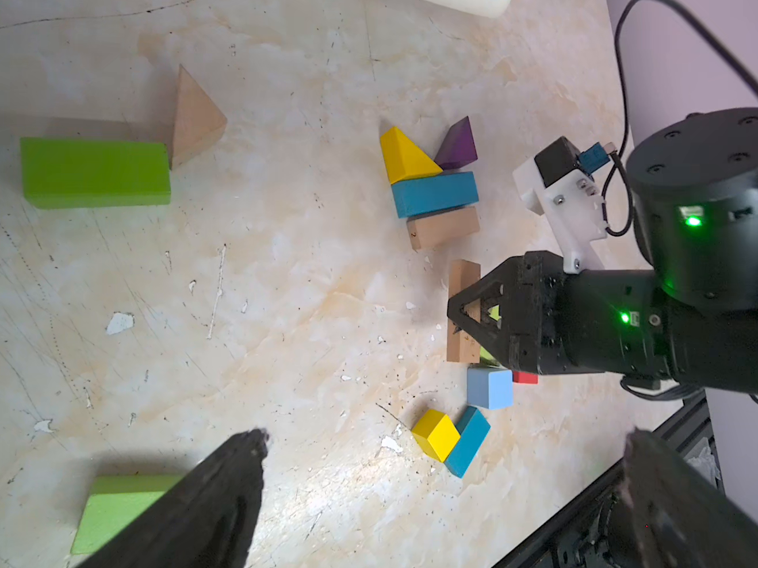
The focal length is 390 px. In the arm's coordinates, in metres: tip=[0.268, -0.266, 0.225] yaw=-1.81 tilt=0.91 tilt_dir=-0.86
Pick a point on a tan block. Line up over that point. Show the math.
Tan block: pixel (443, 228)
Going straight down, the gripper lands at: (253, 378)
Gap right in the image ≈ 0.149 m
Gap up in the image ≈ 0.117 m
Image right, in the arm's axes = (cos(yaw), sin(yaw)) = (cos(-1.81), sin(-1.81)) = (-0.237, -0.972)
Image up, in the arm's axes = (-sin(yaw), cos(yaw)) = (0.972, -0.237)
Move = gap right × image right + gap up × image up = 0.149 × (-0.237, -0.972) + 0.117 × (0.972, -0.237) = (0.078, -0.173) m
Goal = tip + move = (0.268, -0.266) + (0.078, -0.173) = (0.346, -0.439) m
Length of the move = √(0.078² + (-0.173)²) = 0.190 m
Lined up before the move (within 0.02 m)? 0.190 ≥ 0.02, so no
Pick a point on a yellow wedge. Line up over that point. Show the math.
Yellow wedge: pixel (406, 155)
Going straight down, the gripper lands at: (253, 378)
Gap right in the image ≈ 0.098 m
Gap up in the image ≈ 0.166 m
Image right, in the arm's axes = (cos(yaw), sin(yaw)) = (cos(-1.81), sin(-1.81)) = (-0.237, -0.972)
Image up, in the arm's axes = (-sin(yaw), cos(yaw)) = (0.972, -0.237)
Move = gap right × image right + gap up × image up = 0.098 × (-0.237, -0.972) + 0.166 × (0.972, -0.237) = (0.138, -0.135) m
Goal = tip + move = (0.268, -0.266) + (0.138, -0.135) = (0.406, -0.401) m
Length of the move = √(0.138² + (-0.135)²) = 0.193 m
Lined up before the move (within 0.02 m)? 0.193 ≥ 0.02, so no
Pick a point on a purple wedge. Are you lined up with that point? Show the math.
Purple wedge: pixel (456, 141)
Going straight down, the gripper lands at: (253, 378)
Gap right in the image ≈ 0.154 m
Gap up in the image ≈ 0.194 m
Image right, in the arm's axes = (cos(yaw), sin(yaw)) = (cos(-1.81), sin(-1.81)) = (-0.237, -0.972)
Image up, in the arm's axes = (-sin(yaw), cos(yaw)) = (0.972, -0.237)
Move = gap right × image right + gap up × image up = 0.154 × (-0.237, -0.972) + 0.194 × (0.972, -0.237) = (0.152, -0.196) m
Goal = tip + move = (0.268, -0.266) + (0.152, -0.196) = (0.420, -0.462) m
Length of the move = √(0.152² + (-0.196)²) = 0.248 m
Lined up (within 0.02 m)? 0.248 ≥ 0.02, so no
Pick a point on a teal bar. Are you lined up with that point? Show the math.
Teal bar: pixel (434, 192)
Going straight down, the gripper lands at: (253, 378)
Gap right in the image ≈ 0.137 m
Gap up in the image ≈ 0.147 m
Image right, in the arm's axes = (cos(yaw), sin(yaw)) = (cos(-1.81), sin(-1.81)) = (-0.237, -0.972)
Image up, in the arm's axes = (-sin(yaw), cos(yaw)) = (0.972, -0.237)
Move = gap right × image right + gap up × image up = 0.137 × (-0.237, -0.972) + 0.147 × (0.972, -0.237) = (0.110, -0.168) m
Goal = tip + move = (0.268, -0.266) + (0.110, -0.168) = (0.378, -0.434) m
Length of the move = √(0.110² + (-0.168)²) = 0.201 m
Lined up (within 0.02 m)? 0.201 ≥ 0.02, so no
